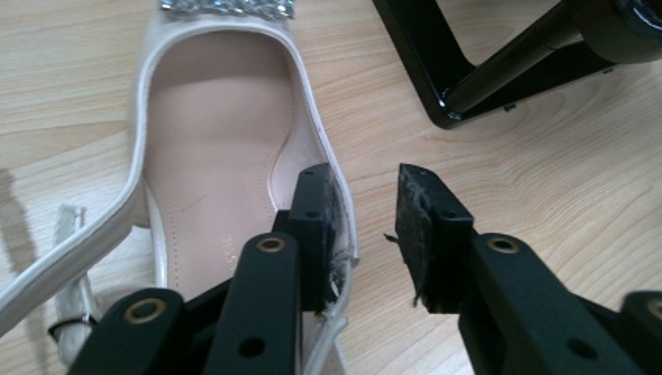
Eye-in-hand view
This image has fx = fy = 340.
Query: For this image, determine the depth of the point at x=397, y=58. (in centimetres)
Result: 22.0 centimetres
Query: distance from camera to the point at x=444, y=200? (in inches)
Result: 3.3 inches
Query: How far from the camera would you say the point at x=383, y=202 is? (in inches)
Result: 7.5 inches
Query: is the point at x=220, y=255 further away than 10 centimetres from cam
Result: yep
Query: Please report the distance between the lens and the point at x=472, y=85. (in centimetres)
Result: 18.7 centimetres
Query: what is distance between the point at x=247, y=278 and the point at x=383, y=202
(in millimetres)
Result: 135 millimetres
